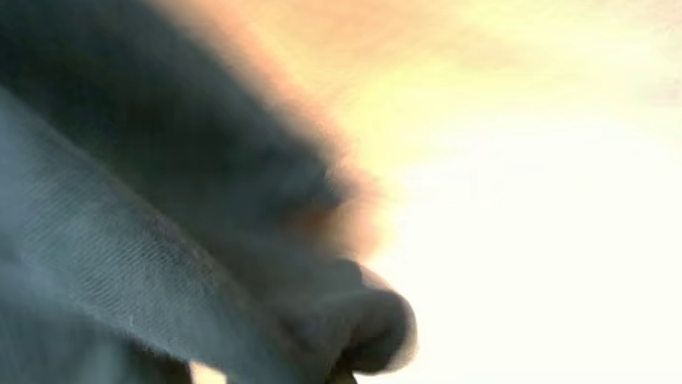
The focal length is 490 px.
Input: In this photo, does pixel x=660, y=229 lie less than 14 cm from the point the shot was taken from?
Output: No.
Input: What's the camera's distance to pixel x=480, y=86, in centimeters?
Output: 34
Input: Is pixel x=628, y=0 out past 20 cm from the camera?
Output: Yes.
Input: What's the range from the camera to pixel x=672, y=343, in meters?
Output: 0.26
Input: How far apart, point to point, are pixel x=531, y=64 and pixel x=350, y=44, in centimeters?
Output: 13
